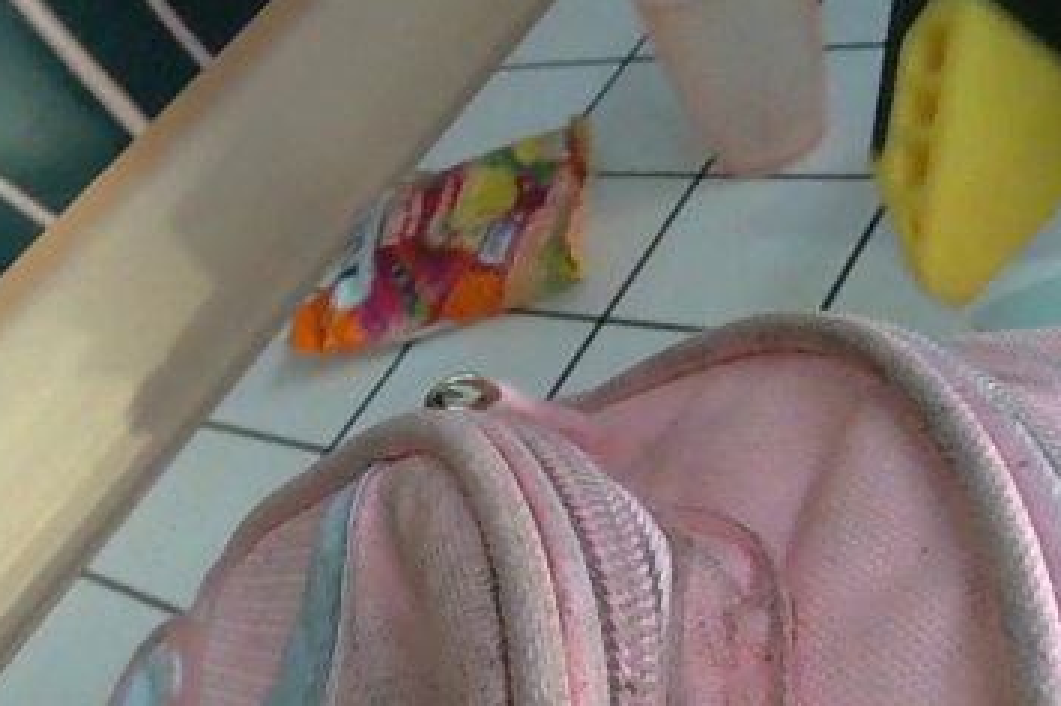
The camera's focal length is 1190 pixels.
[request] Sweeping the pale pink cup closer to the bright snack packet at 443,249: fingers go on which side of the pale pink cup, left or right, in the camera view?
[reply] right
[request] If this picture were rotated 90 degrees counterclockwise, which of the pale pink cup or the bright snack packet at 443,249 would be further left?
[reply] the pale pink cup
[request] If a tracker's offset is estimated x minus true x (rightward positive), and it put the estimate on the bright snack packet at 443,249 when the truth was the pale pink cup, is the offset negative or positive?
[reply] negative
[request] If the arm reached for the image centre instead of the student bag at 960,704, which way would it be off from the student bag at 960,704, right or left?
[reply] left
